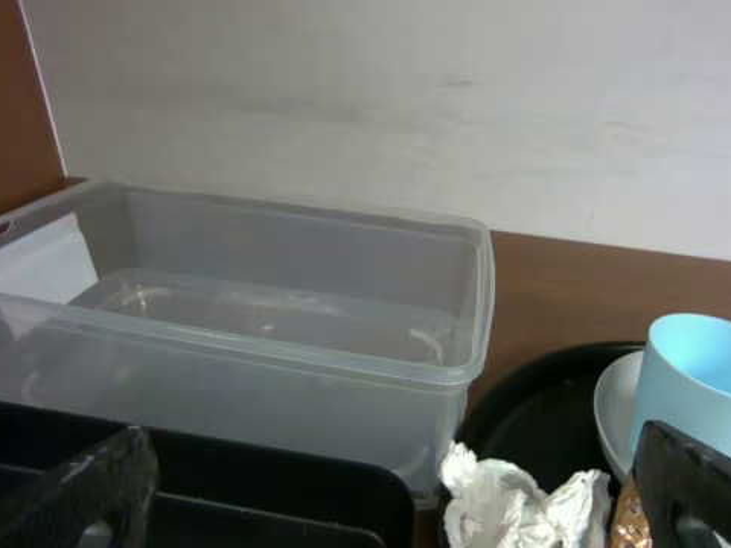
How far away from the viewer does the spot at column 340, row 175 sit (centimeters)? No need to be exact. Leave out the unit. 63
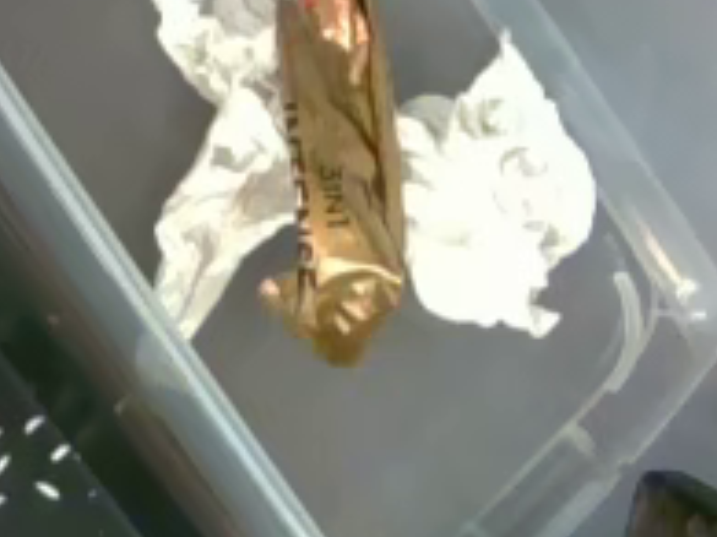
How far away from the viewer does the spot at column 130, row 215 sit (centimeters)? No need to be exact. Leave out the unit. 35
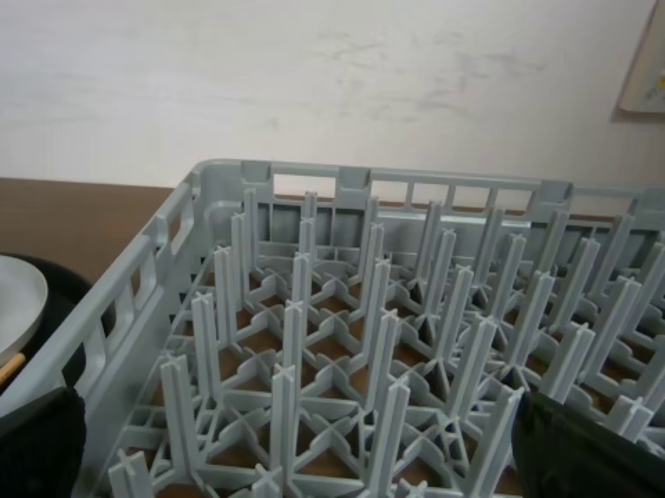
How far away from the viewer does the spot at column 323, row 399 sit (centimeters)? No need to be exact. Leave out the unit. 29
